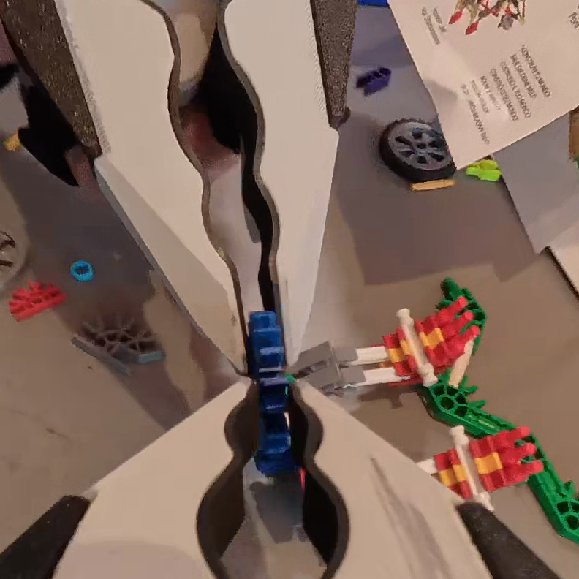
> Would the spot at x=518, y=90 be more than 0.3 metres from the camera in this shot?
No.
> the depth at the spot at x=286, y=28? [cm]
Approximately 17.8 centimetres.
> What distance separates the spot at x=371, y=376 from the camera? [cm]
It's roughly 23.6 centimetres from the lens.
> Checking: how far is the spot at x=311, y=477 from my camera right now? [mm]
Approximately 102 millimetres.
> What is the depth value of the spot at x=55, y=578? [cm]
Close to 7.2 centimetres.
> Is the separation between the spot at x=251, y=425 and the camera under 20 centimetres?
Yes.
